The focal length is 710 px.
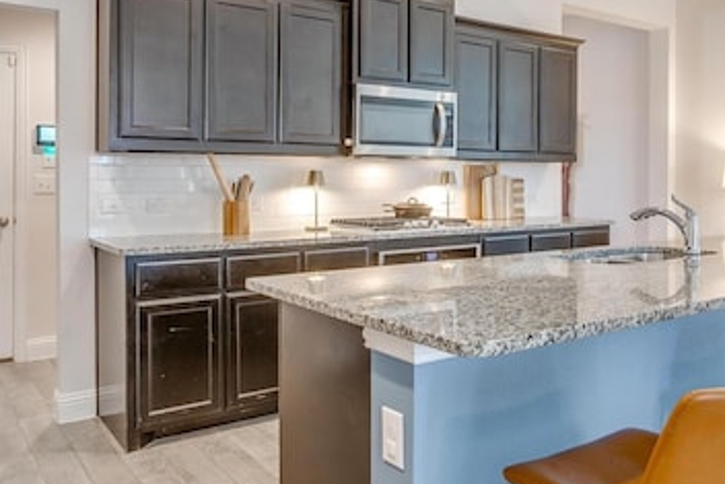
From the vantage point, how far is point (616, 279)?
2.06 meters

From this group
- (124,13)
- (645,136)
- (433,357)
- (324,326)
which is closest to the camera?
(433,357)

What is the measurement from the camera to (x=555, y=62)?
506cm

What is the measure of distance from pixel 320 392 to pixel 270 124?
6.97ft

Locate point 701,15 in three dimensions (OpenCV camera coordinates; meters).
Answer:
(2.98, -1.99, 5.90)

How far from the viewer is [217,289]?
135 inches

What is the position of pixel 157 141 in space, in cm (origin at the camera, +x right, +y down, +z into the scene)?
(-98, -50, 354)

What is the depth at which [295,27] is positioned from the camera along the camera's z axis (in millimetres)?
3844

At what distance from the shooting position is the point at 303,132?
395cm

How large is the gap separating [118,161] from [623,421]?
2.79 meters

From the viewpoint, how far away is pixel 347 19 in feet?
13.2

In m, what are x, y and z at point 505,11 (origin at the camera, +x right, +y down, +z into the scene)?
(1.06, -1.70, 5.08)

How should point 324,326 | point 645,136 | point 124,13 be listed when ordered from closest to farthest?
point 324,326
point 124,13
point 645,136

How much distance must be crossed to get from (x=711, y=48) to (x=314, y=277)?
515 centimetres

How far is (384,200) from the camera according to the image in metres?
4.66

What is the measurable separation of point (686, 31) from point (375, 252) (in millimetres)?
4061

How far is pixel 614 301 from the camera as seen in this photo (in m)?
1.69

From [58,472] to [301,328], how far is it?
64.9 inches

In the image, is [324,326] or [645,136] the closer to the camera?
[324,326]

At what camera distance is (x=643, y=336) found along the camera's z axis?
2.09 m

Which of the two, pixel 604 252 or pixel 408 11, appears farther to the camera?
pixel 408 11

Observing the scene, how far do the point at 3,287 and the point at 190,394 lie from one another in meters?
2.14

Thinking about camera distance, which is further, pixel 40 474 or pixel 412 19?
pixel 412 19
